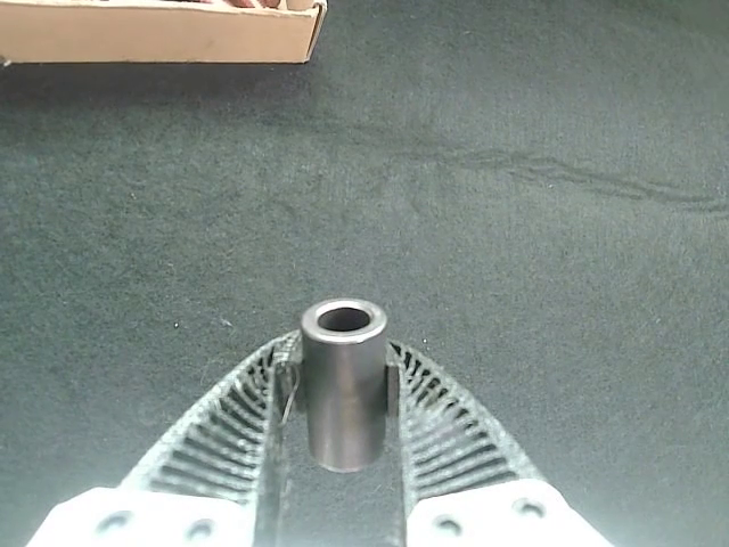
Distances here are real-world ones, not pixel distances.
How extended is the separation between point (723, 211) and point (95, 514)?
0.39 metres

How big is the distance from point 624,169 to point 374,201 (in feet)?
0.56

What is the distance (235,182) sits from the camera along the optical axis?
0.26m

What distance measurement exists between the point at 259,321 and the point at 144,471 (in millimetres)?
157

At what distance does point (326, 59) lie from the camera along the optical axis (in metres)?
0.29

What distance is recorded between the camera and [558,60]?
1.115 feet

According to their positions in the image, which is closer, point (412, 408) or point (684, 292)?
point (412, 408)

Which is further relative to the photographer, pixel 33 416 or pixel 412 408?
pixel 33 416

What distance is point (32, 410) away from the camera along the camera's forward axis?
0.20 metres

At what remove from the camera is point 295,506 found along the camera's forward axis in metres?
0.22

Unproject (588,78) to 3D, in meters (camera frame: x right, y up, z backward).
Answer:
(0.151, 0.124, -0.342)

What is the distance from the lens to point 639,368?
0.29 metres

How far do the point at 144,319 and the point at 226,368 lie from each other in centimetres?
4.2

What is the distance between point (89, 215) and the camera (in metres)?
0.23

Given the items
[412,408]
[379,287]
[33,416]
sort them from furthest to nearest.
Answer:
[379,287], [33,416], [412,408]

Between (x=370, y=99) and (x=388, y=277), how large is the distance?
0.10m

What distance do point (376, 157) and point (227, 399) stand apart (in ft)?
0.67

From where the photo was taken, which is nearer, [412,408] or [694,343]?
[412,408]

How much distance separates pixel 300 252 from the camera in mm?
255

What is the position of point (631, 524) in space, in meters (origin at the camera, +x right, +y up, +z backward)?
(0.136, -0.128, -0.257)

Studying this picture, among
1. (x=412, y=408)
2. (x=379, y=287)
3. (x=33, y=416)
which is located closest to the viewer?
(x=412, y=408)

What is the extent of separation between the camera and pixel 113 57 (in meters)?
0.26

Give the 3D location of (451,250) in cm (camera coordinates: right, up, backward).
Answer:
(5.0, 0.9, -27.8)
